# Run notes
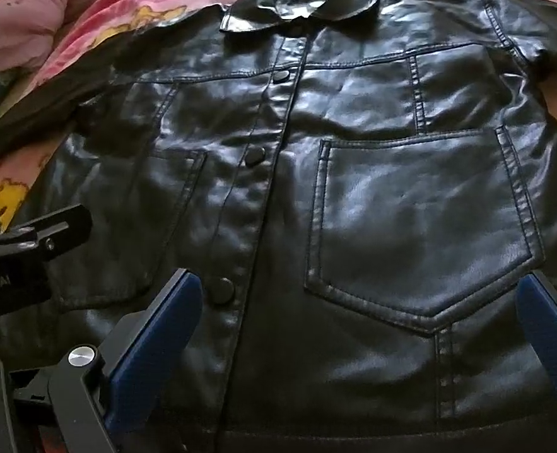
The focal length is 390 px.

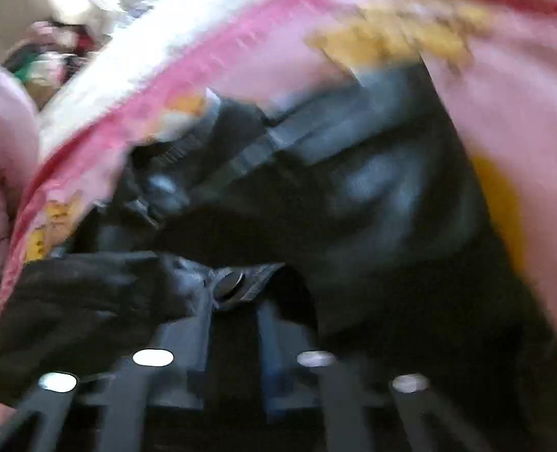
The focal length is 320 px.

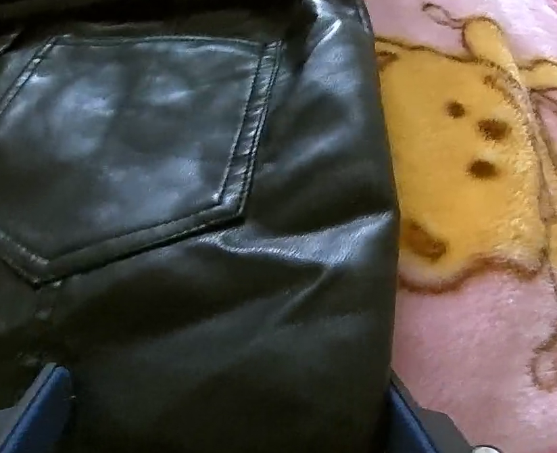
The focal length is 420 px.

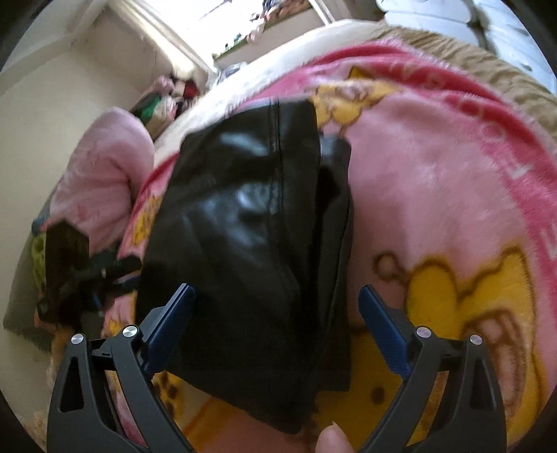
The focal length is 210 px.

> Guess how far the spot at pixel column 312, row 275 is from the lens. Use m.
Estimated at 0.127 metres.
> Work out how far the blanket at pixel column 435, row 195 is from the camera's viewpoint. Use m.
Depth: 0.138 metres.
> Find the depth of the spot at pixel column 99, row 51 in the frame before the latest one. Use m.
Somewhere near 0.193 metres.
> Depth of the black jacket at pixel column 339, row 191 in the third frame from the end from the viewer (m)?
Its depth is about 0.167 metres.
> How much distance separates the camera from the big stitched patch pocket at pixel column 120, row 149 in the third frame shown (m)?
Approximately 0.149 metres.
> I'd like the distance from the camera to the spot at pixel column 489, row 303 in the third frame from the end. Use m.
0.112 metres, roughly.
